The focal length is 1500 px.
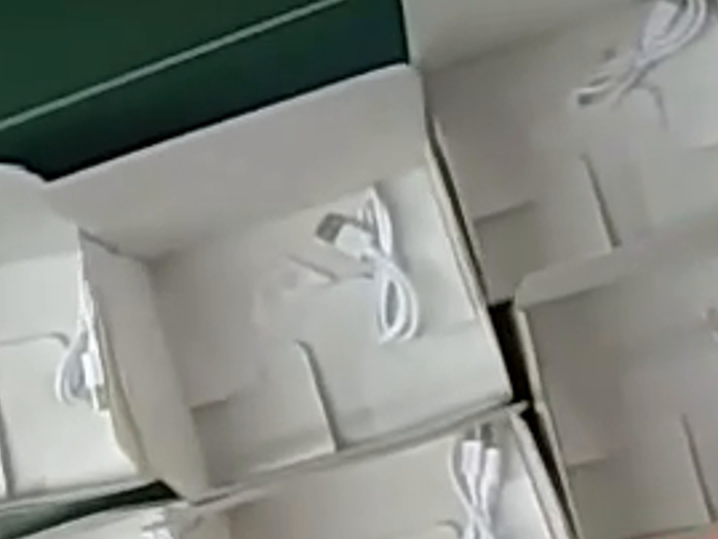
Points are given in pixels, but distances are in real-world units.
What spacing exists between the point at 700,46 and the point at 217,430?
11.04 inches

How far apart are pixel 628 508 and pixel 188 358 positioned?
0.695 feet

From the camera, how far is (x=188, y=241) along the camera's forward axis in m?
0.69

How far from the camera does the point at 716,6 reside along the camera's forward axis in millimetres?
700

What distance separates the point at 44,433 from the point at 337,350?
0.473 ft

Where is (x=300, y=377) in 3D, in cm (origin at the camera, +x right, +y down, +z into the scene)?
(-2.7, 5.0, 69.3)

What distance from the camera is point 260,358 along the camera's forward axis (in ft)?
2.28

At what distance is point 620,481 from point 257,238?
0.651 ft

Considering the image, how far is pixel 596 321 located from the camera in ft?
2.25

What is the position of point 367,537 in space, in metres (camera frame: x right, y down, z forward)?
(0.004, 0.124, 0.689)

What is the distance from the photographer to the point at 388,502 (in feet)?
2.26

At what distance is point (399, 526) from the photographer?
68.8cm

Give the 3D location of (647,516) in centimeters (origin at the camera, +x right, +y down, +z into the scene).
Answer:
(12.9, 11.1, 68.5)

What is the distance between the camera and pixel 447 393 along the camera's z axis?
688mm

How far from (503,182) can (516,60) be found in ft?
0.18

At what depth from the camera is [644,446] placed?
0.68m

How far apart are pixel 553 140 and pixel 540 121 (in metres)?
0.01

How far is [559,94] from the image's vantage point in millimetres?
692
